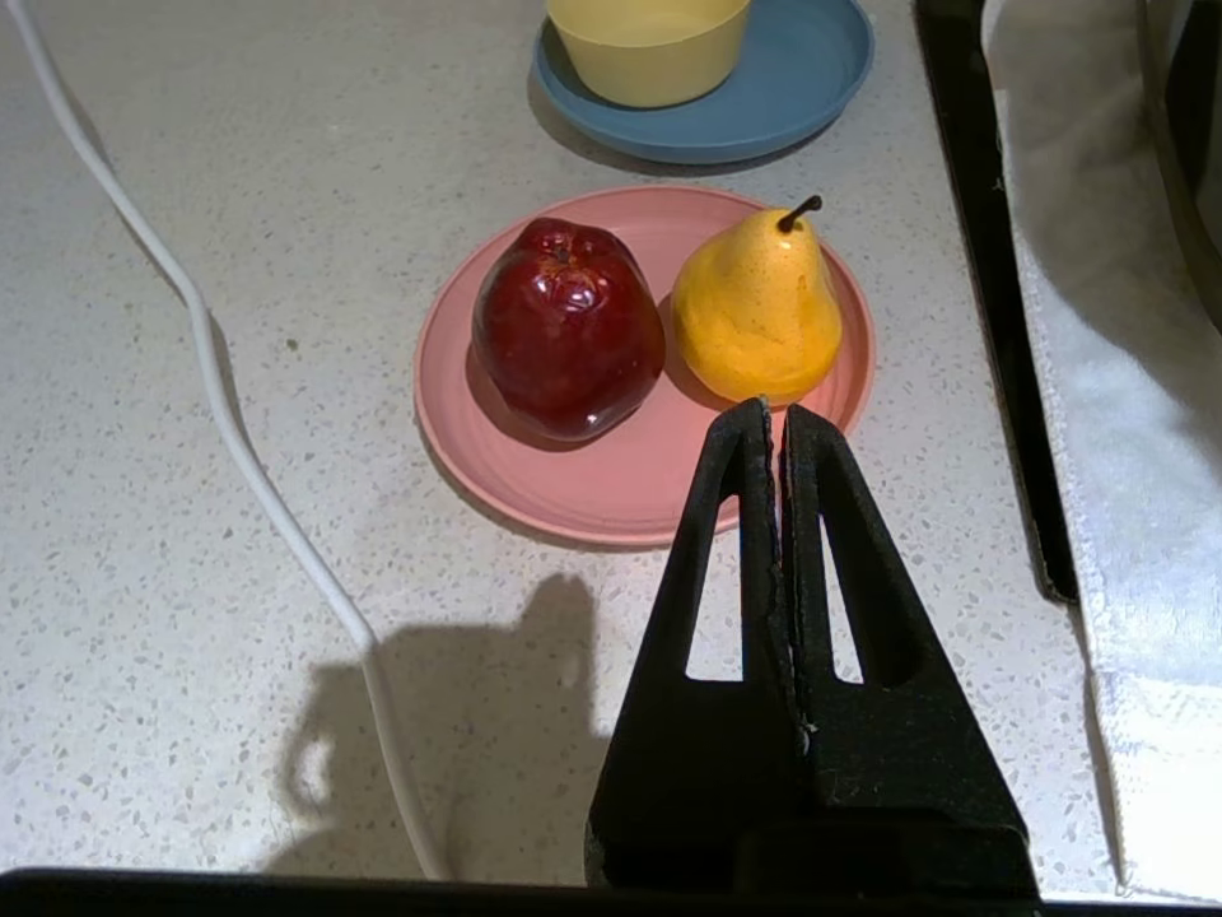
1. In this image, which is closer: the blue-grey plate at pixel <805, 78> or the pink plate at pixel <579, 492>?
pink plate
2. In this image, which is closer: the yellow bowl or the speckled desk?
speckled desk
3. Verify: width of the dark red apple > 100 mm?
no
